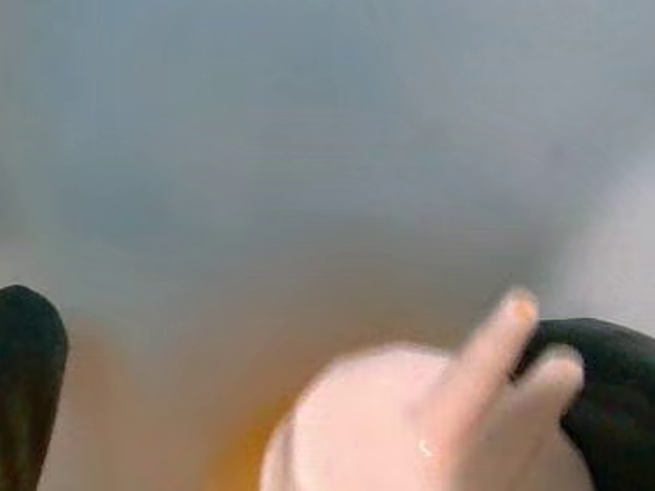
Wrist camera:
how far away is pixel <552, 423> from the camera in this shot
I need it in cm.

approximately 7.3 cm

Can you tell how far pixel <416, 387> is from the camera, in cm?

approximately 7.6 cm

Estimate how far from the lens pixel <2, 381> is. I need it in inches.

approximately 2.7 in

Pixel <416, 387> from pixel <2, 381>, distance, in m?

approximately 0.044 m

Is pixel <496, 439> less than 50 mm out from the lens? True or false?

false

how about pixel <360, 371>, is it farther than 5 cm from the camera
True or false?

true

